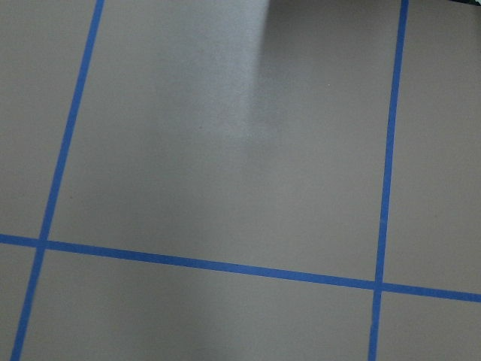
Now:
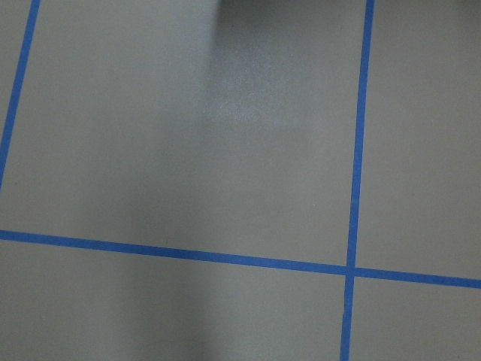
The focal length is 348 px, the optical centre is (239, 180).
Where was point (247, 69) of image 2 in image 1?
[287, 94]
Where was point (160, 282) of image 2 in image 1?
[202, 291]
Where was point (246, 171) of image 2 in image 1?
[284, 190]
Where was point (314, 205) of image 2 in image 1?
[346, 224]
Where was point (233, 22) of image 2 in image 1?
[274, 50]
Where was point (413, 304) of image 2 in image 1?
[435, 319]
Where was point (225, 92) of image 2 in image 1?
[266, 115]
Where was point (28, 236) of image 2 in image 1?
[78, 244]
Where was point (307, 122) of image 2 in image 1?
[341, 145]
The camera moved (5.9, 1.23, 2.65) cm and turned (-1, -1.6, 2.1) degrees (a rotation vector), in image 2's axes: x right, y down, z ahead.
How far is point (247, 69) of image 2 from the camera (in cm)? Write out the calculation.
Same point in image 1: (287, 94)
Lens distortion: small
With the camera's turn undone = (287, 94) rotated by (1, 1.6, -2.1) degrees = (294, 85)
Parallax in x = 294 − 247 = 47 px
Pixels from centre = 294 − 239 = 55 px
Depth = (focal length × move right − pixels from centre × move ahead) ÷ parallax = (348 × 5.9 − 55 × 2.65) ÷ 47 = (2053.2 − 145.75) ÷ 47 = 1907.45 ÷ 47 = 40.6 cm
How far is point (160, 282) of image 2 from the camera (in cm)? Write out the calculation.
Same point in image 1: (202, 291)
Lens distortion: small
With the camera's turn undone = (202, 291) rotated by (1, 1.6, -2.1) degrees = (216, 285)
Parallax in x = 216 − 160 = 56 px
Pixels from centre = 216 − 239 = -23 px
Depth = (focal length × move right − pixels from centre × move ahead) ÷ parallax = (348 × 5.9 − (-23) × 2.65) ÷ 56 = (2053.2 − (-60.95)) ÷ 56 = 2114.15 ÷ 56 = 37.8 cm
